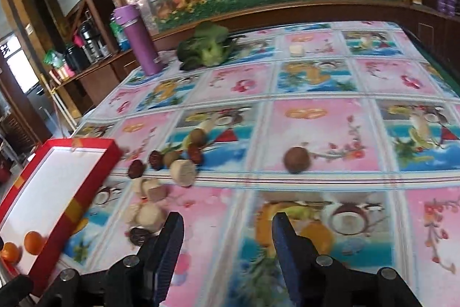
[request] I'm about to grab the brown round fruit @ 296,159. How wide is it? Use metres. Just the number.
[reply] 0.026
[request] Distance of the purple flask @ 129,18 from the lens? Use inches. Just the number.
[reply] 18.4
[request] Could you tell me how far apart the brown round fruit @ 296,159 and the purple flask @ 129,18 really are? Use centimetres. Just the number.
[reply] 55.1
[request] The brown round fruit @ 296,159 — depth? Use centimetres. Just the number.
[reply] 20.4
